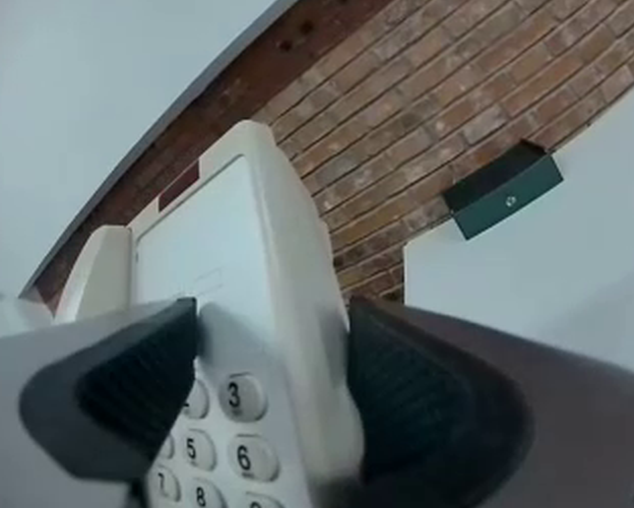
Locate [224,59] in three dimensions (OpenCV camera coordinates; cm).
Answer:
(-22.7, -48.1, 64.0)

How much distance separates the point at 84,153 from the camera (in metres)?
0.848

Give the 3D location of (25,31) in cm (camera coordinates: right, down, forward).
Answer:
(-113.5, -78.2, 64.7)

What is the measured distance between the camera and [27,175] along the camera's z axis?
1.000 metres

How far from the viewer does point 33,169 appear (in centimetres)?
96.7

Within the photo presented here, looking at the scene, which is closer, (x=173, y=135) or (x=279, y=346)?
(x=279, y=346)

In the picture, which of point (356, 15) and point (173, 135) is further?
point (173, 135)

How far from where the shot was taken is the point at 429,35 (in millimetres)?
610

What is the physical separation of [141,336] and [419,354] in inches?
2.62

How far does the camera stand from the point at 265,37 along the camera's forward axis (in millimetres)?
684

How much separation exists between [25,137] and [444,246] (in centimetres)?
160.3

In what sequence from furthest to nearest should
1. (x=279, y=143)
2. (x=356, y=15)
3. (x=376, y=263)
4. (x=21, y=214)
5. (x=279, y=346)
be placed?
(x=21, y=214) > (x=376, y=263) > (x=279, y=143) > (x=356, y=15) > (x=279, y=346)

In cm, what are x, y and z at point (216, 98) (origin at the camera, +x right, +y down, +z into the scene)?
(-29.9, -45.7, 80.2)

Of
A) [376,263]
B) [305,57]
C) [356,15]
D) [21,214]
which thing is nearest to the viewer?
[356,15]

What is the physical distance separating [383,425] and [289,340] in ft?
0.119

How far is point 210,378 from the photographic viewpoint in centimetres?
10.6

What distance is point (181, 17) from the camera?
561mm

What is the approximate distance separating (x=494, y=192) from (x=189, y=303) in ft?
2.254

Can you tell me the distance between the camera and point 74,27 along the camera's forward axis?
61.2 cm

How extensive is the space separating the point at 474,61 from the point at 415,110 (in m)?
0.191

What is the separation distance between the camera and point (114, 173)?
88.6 cm

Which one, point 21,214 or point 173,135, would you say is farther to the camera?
point 21,214

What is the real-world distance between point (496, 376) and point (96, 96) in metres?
1.102
